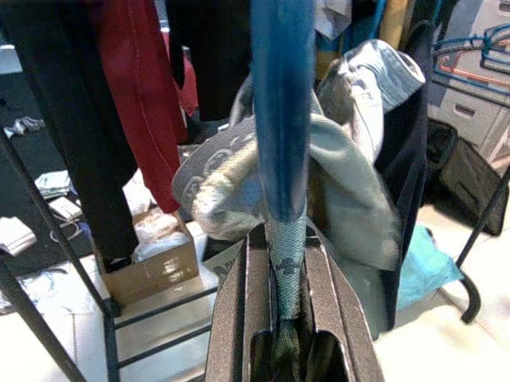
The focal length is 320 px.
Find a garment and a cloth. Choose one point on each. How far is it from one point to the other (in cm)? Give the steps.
Garment: at (401, 162), depth ≈ 42.3 cm
Cloth: at (365, 83), depth ≈ 36.1 cm
Gap in the image plane ≈ 10.7 cm
Depth gap = 42.3 − 36.1 = 6.2 cm
Straight-line distance = √(gap in the image plane² + depth gap²) = √(10.7² + 6.2²) = 12.4 cm
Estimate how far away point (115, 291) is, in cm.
95.3
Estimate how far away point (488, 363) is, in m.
0.862
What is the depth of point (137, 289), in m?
0.988
